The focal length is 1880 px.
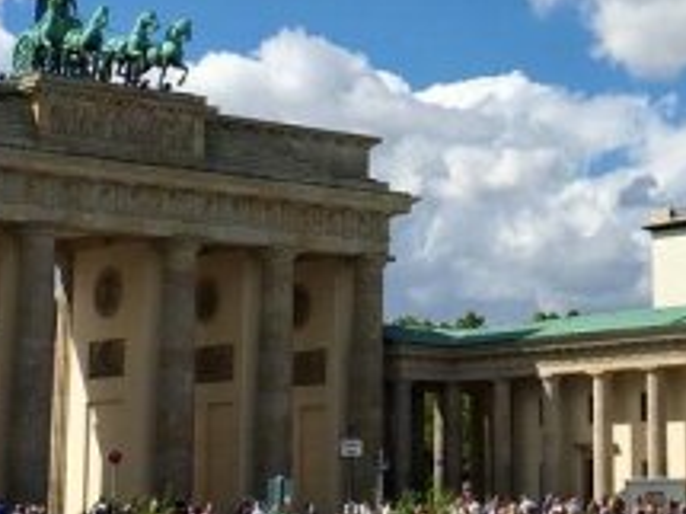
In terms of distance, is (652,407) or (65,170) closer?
(65,170)

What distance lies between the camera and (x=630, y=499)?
51525mm

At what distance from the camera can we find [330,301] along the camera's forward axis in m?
75.9

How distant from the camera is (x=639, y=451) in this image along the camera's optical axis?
79772 millimetres

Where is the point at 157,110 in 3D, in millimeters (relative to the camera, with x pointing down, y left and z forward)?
(-5353, 6694, 68932)

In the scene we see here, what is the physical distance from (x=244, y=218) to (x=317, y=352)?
8.25 meters

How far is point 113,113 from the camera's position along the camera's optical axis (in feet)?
222

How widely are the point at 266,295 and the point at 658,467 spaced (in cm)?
1823

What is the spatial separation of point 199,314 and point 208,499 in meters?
7.19

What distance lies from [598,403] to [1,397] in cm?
2633

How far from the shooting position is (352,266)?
247 feet

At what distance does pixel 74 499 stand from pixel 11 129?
1647cm

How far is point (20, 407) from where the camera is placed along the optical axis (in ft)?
210

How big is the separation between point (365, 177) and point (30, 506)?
2142cm

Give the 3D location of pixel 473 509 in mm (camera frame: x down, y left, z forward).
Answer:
(6265, -3283, 47349)

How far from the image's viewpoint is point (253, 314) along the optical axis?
72.5 meters

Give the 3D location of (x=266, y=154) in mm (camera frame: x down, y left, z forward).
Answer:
(-3942, 2928, 72793)

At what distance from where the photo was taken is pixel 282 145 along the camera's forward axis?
73.7 meters

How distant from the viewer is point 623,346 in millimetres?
77675
